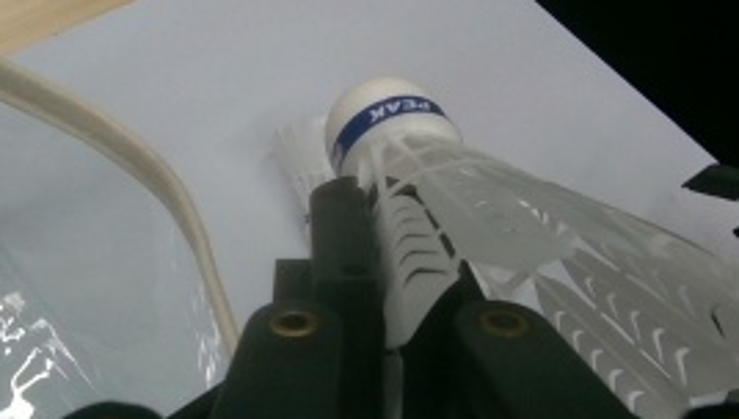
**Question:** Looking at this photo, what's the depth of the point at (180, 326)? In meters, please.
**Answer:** 0.333 m.

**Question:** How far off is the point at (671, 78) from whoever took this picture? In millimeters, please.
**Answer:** 769 mm.

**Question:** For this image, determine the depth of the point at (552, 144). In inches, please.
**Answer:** 20.1 in.

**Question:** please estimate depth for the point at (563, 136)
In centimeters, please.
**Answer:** 52.1 cm.

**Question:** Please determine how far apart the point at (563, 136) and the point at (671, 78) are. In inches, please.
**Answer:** 13.3 in.

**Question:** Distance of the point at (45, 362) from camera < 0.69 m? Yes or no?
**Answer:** Yes.

